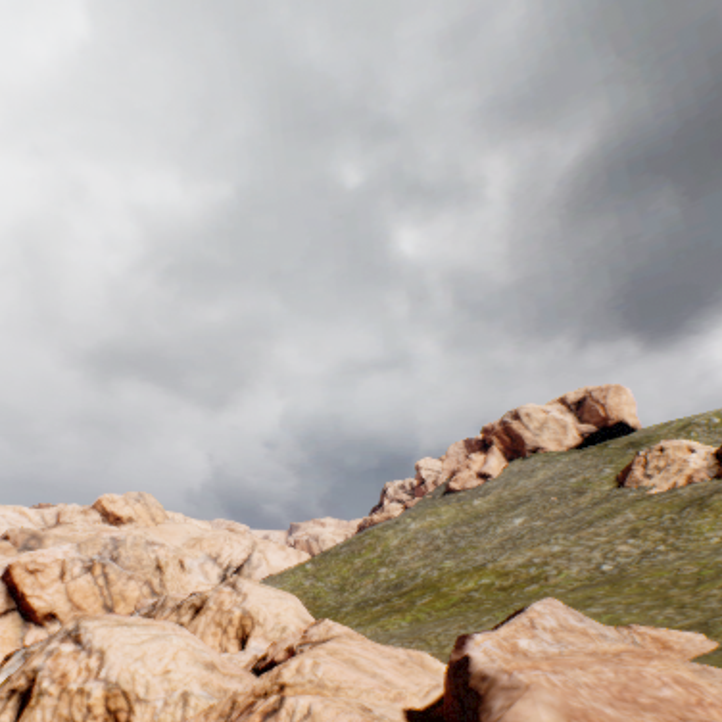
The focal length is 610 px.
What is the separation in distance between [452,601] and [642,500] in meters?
32.6

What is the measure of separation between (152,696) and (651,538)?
155 ft

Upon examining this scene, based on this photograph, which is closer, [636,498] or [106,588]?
[106,588]

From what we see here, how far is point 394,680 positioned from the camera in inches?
757

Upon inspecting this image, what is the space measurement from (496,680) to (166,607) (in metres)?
46.0

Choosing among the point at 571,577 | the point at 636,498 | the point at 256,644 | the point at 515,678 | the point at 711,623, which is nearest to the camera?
the point at 515,678

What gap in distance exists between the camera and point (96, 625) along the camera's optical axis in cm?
2209

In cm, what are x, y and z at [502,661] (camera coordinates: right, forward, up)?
(301, 1310, -658)

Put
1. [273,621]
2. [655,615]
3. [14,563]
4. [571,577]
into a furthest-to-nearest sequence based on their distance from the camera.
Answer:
[14,563] → [571,577] → [273,621] → [655,615]

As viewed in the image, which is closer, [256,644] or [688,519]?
[256,644]

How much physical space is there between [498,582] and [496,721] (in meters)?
43.7

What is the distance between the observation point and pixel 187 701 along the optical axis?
18437mm

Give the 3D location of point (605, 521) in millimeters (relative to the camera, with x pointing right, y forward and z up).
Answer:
(24290, 65249, -16918)

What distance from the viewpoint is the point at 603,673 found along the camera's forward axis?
513 inches

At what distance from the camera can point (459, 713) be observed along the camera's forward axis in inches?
515

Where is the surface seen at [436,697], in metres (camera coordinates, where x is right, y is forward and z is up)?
(2.34, 18.30, -10.54)

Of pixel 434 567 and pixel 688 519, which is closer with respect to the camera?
pixel 688 519

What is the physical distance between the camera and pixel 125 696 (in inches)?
737

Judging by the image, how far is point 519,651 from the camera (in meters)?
15.7

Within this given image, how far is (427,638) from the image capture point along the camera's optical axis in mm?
31803

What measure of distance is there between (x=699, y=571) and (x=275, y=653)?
82.1 feet

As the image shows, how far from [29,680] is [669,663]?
2101 cm

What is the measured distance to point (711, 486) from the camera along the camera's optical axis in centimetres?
6661
